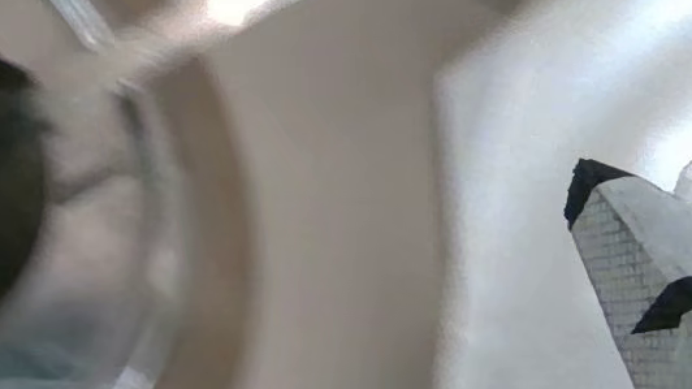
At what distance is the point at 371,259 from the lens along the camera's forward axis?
387mm

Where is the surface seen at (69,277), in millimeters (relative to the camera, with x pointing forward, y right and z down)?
(277, -95, 29)

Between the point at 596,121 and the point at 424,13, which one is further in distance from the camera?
the point at 424,13

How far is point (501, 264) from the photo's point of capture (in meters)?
0.323

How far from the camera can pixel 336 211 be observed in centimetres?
38.2

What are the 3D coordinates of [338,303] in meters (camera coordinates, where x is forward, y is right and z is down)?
(0.363, -0.004, 0.047)

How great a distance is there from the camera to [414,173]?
42.9cm

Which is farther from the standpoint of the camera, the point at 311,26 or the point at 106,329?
the point at 311,26

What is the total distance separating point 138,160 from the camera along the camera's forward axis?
1.027 feet

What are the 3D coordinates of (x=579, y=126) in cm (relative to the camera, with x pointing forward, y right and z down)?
(31.4, 7.9, -2.3)

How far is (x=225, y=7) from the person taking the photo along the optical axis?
37.3 cm

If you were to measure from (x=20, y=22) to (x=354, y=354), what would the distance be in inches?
7.47

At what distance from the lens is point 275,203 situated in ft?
1.175

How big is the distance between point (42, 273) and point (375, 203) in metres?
0.175

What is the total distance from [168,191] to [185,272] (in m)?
0.032

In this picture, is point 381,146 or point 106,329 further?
point 381,146

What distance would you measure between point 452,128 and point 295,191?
0.126 m

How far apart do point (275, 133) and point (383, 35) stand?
0.345 feet

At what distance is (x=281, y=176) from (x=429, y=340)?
10.3 centimetres

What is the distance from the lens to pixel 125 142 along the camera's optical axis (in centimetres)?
31.2

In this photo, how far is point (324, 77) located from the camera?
407mm
